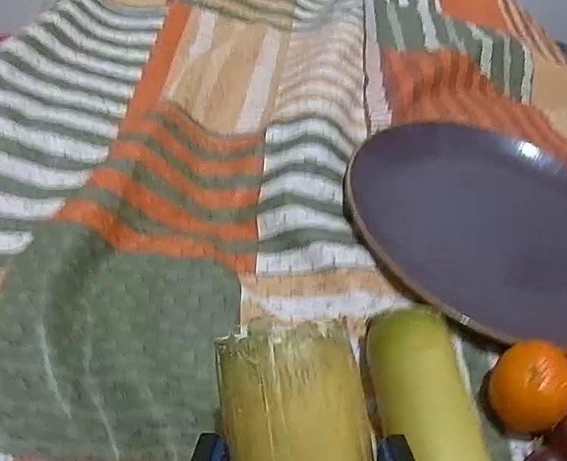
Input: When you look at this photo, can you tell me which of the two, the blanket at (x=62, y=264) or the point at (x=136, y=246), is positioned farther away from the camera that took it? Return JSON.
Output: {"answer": "point at (x=136, y=246)"}
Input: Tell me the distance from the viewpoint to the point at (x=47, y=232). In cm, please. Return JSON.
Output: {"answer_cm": 18.8}
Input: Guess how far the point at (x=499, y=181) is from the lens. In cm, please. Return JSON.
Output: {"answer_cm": 28.7}
